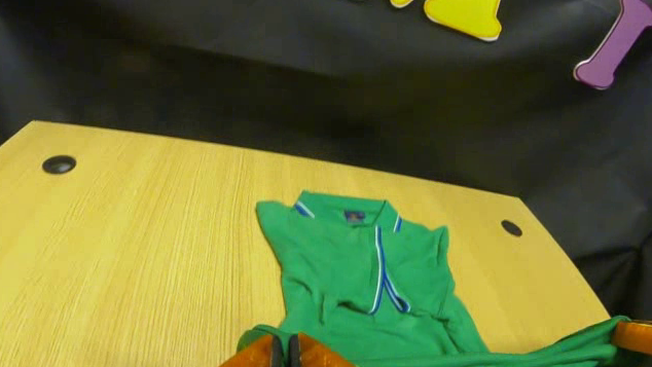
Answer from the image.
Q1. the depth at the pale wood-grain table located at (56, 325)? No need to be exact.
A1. I'd estimate 20 cm.

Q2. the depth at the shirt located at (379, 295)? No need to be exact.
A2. I'd estimate 35 cm.

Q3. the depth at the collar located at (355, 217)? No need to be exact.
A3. I'd estimate 47 cm.

